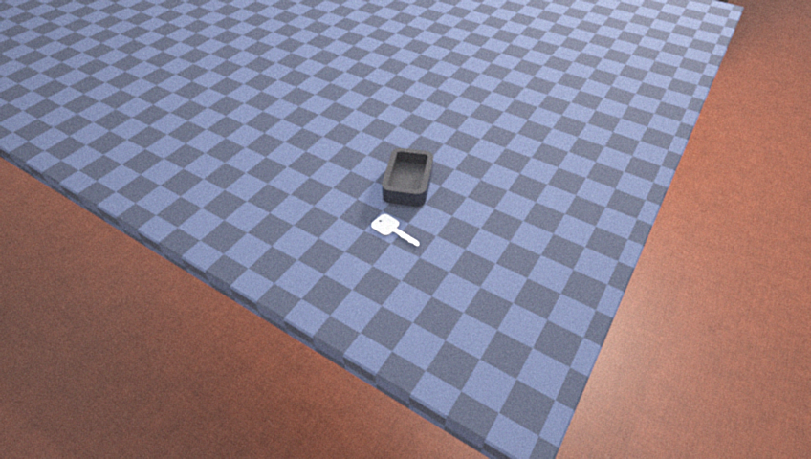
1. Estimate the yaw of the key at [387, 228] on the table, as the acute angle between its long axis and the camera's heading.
50°
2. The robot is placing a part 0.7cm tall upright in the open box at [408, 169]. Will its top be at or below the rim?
Yes
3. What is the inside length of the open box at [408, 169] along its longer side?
6.1cm
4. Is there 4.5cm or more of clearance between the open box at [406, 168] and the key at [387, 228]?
No
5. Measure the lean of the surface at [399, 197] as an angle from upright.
0°
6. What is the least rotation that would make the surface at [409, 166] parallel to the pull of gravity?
89°
